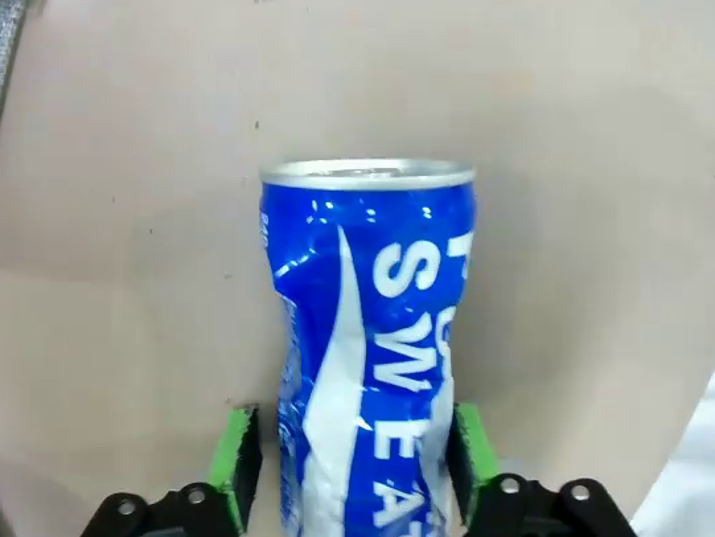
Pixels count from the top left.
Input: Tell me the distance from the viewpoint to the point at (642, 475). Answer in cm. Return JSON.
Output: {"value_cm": 18.3}
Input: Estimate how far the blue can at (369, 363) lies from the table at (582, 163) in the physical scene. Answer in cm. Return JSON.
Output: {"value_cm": 10.3}
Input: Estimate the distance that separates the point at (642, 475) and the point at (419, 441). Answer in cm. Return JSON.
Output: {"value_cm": 15.6}
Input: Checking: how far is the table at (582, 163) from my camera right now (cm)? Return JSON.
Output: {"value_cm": 14.4}
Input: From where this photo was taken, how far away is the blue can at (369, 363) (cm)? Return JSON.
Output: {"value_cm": 9.7}
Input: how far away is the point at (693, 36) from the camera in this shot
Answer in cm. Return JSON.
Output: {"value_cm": 13.5}
